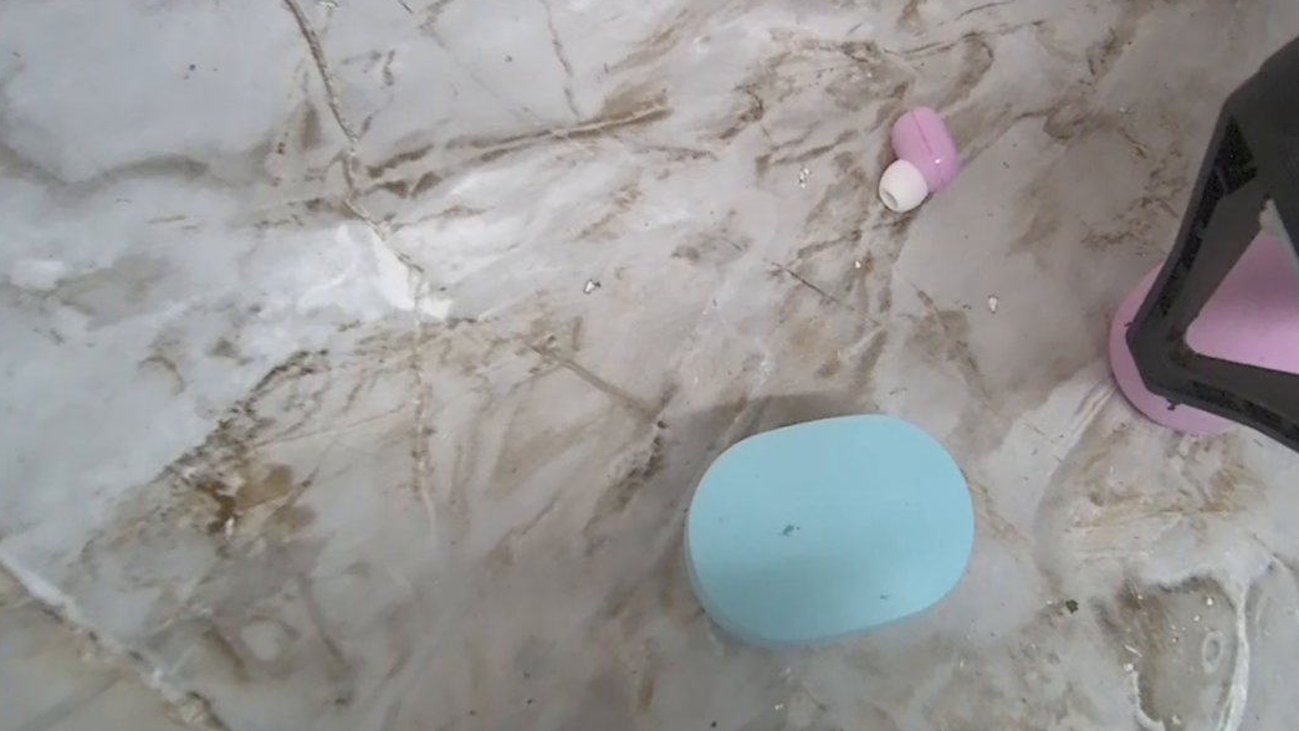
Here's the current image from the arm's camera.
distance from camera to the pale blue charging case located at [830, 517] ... 17 centimetres.
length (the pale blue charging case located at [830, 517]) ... 6 centimetres.
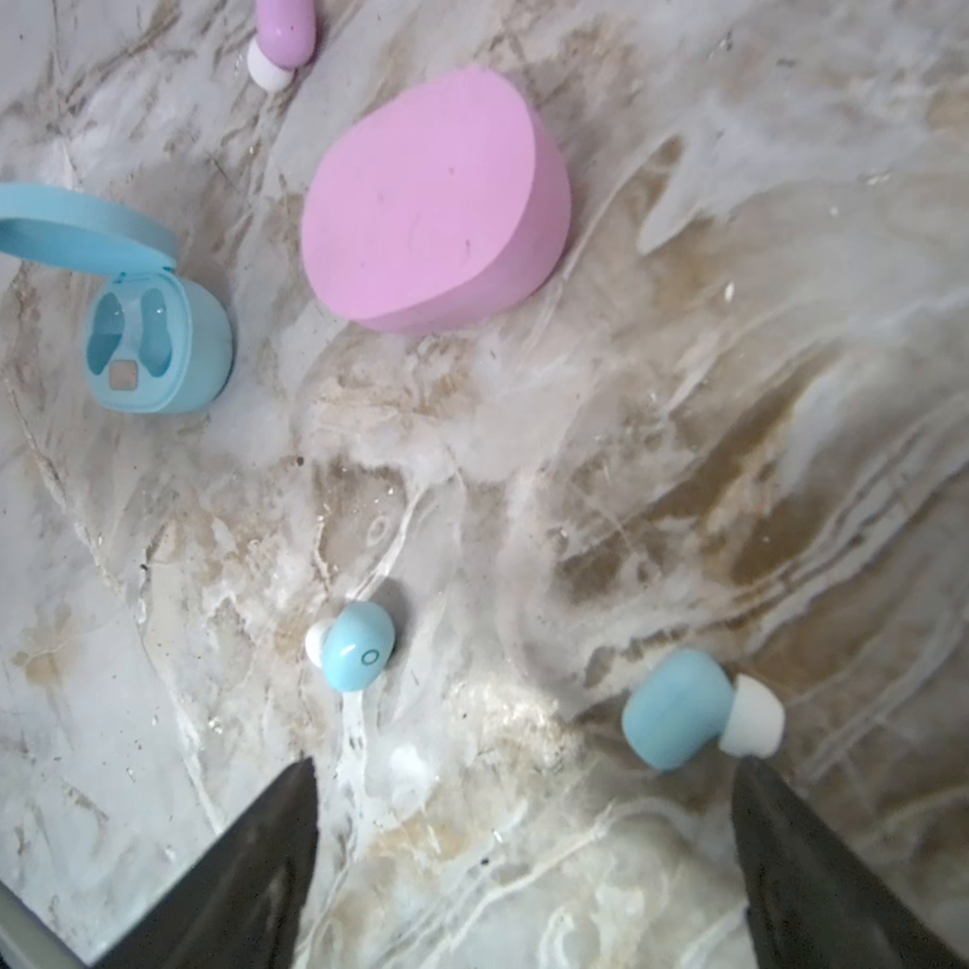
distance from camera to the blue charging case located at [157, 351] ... 16 centimetres.
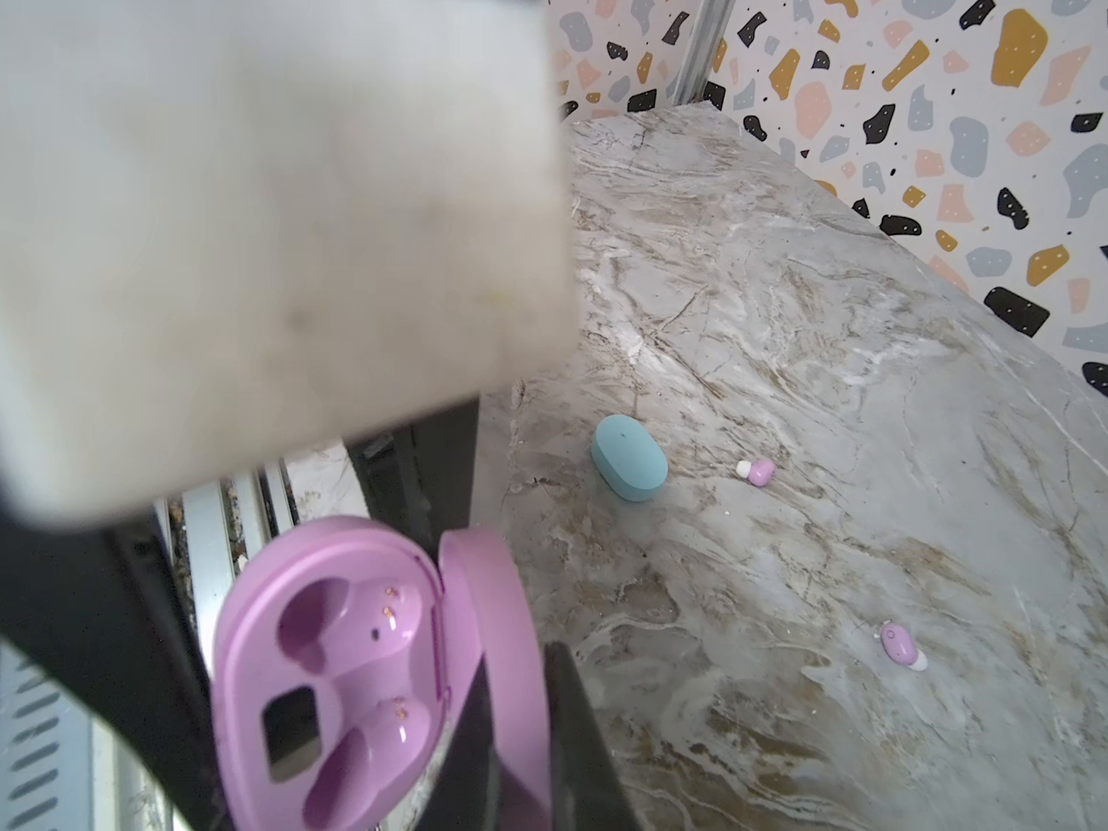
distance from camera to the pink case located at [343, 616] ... 9 centimetres.
